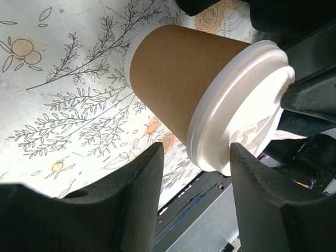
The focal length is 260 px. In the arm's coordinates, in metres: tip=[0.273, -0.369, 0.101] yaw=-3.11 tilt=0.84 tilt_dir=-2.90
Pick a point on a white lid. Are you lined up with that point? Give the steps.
White lid: pixel (248, 115)
Going straight down, the gripper lands at: (197, 144)
Gap right in the image: about 0.026 m
Gap up in the image: about 0.015 m
Image right, in the arm's axes = (cos(yaw), sin(yaw)) = (cos(-3.11), sin(-3.11)) = (-1.000, -0.032)
Image up, in the arm's axes = (-sin(yaw), cos(yaw)) = (0.032, -1.000)
Move = gap right * image right + gap up * image up = 0.026 * (-1.000, -0.032) + 0.015 * (0.032, -1.000) = (-0.026, -0.016) m
Goal = tip + move = (0.273, -0.369) + (-0.026, -0.016) = (0.247, -0.385) m
Distance to move = sqrt((-0.026)^2 + (-0.016)^2) = 0.031 m
Lined up (within 0.02 m)? 0.031 >= 0.02, so no
